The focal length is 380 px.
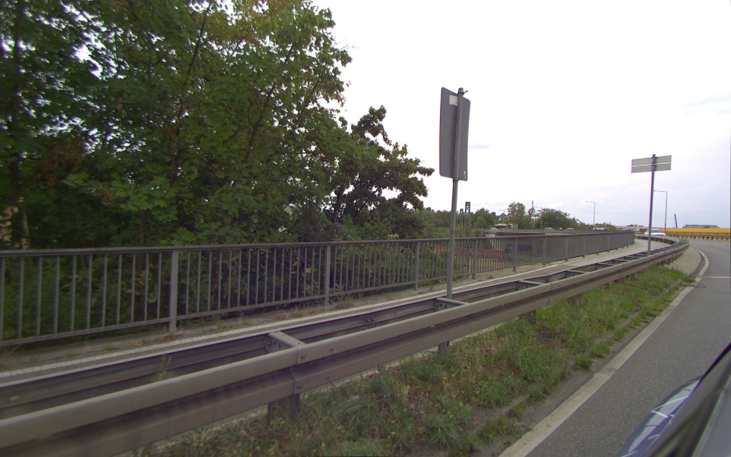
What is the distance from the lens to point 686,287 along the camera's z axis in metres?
9.34

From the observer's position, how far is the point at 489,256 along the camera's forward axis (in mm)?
9898

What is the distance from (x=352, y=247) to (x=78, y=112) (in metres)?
5.71

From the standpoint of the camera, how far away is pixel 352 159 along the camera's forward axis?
23.6 ft

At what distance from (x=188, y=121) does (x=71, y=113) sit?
9.89 ft

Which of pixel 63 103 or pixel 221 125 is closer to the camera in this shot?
pixel 221 125

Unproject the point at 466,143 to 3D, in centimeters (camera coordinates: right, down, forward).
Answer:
(120, -88, 429)

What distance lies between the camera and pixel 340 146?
656cm

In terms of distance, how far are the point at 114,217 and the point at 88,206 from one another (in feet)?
1.53

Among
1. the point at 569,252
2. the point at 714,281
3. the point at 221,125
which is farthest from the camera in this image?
the point at 569,252

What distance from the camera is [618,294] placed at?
676 centimetres

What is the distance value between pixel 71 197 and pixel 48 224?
52.4 inches

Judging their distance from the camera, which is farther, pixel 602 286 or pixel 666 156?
pixel 666 156

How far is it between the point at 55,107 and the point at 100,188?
4054 millimetres

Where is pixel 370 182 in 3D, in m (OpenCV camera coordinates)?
(0.30, -1.23, 11.64)

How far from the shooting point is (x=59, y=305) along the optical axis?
37.3 feet

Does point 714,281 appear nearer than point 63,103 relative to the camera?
No

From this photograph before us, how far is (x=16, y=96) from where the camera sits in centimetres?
611

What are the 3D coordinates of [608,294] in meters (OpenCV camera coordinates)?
(4.59, 1.26, 7.00)

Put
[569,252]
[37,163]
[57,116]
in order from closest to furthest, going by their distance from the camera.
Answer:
[37,163] → [57,116] → [569,252]

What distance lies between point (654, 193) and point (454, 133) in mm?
10434

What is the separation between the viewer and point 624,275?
8.06 m

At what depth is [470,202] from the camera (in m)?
29.8
